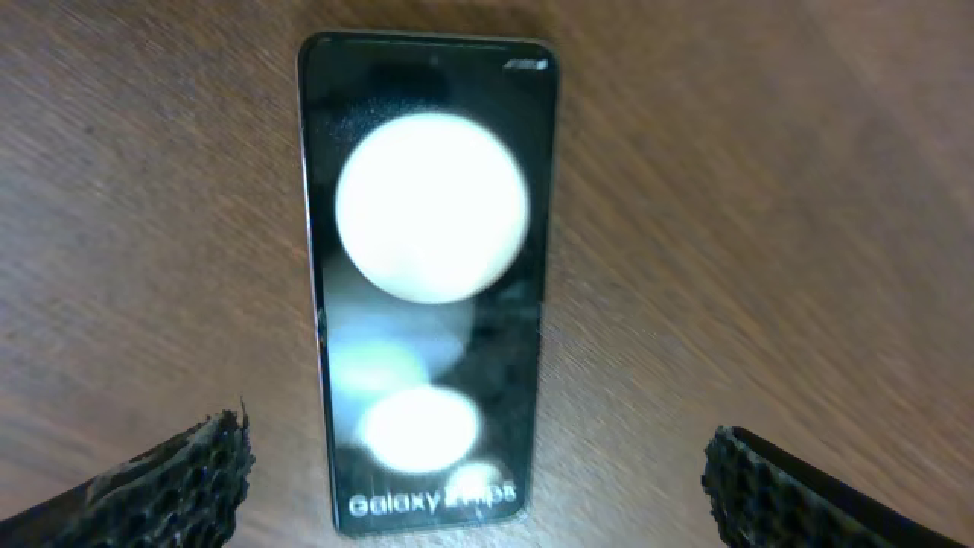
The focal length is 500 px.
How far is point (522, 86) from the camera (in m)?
0.142
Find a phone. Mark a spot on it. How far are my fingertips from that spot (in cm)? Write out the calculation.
Where the fingertips would meet: at (483, 449), depth ≈ 9.5 cm
Phone: at (428, 107), depth ≈ 13.9 cm
Ahead = object depth − fingertip depth = 13.9 − 9.5 = 4.4 cm
Right of the fingertips ≈ -1.6 cm
Down from the fingertips ≈ -8.1 cm
Total distance = √(ahead² + right² + down²) = √(4.4² + (-1.6)² + (-8.1)²) = 9.4 cm
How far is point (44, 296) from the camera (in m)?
0.143
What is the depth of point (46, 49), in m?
0.127
